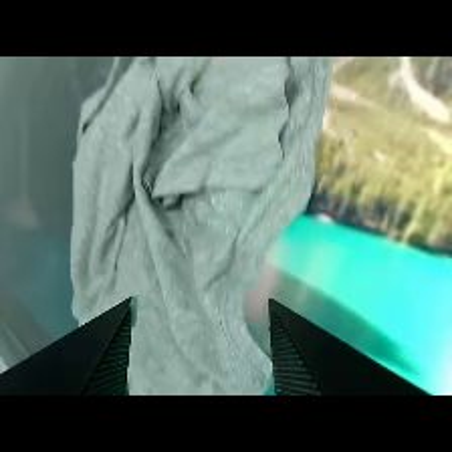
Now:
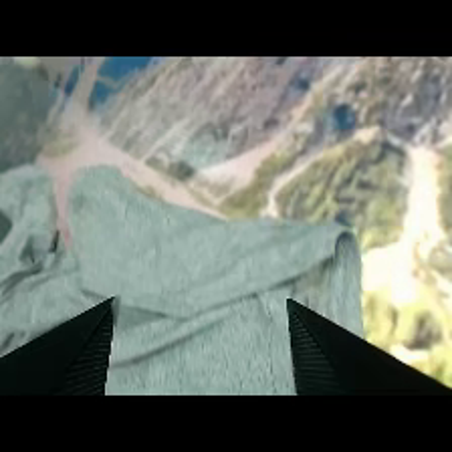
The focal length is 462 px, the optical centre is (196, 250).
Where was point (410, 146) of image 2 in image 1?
out of view
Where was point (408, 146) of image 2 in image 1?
out of view
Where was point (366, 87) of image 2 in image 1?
out of view
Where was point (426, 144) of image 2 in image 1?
out of view
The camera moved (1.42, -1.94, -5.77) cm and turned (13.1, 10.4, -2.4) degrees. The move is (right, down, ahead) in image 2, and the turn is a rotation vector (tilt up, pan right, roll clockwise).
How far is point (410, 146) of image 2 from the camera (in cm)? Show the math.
In image 1: out of view, so can't triangulate
Depth by eye: about 37.4 cm
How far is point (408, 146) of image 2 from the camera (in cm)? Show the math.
In image 1: out of view, so can't triangulate
Depth by eye: about 37.5 cm
